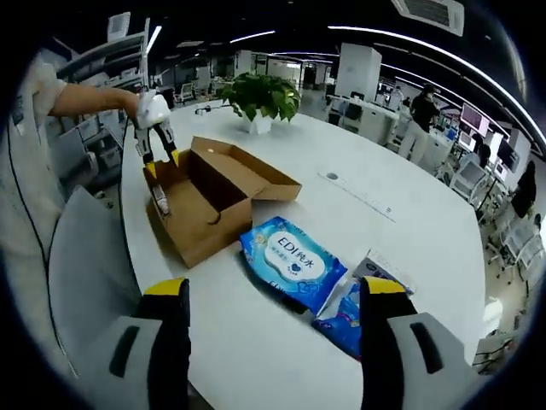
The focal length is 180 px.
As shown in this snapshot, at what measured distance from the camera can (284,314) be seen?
0.242 meters

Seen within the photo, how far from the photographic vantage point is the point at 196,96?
462.3 centimetres

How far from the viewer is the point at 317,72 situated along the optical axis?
4905 mm

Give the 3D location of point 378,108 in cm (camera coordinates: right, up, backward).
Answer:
(185.2, 164.6, -248.2)

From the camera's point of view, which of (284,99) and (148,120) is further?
(284,99)

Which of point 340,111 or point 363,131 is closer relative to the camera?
point 363,131

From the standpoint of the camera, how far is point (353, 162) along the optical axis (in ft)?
2.111

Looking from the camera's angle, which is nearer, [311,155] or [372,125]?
[311,155]

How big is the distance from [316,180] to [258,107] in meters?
0.410

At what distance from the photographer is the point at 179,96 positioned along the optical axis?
410.5 cm

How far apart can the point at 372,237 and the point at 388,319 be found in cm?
35.6

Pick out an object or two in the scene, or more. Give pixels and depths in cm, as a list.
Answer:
- white counter (358, 213): 42.5 cm

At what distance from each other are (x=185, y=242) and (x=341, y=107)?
470.2 cm

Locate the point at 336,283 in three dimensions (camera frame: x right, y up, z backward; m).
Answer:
(0.096, -0.125, -0.244)

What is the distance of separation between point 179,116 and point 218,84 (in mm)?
5359

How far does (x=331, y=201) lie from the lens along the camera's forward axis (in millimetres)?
457

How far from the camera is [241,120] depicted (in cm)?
99.2

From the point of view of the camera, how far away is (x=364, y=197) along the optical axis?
1.568 feet
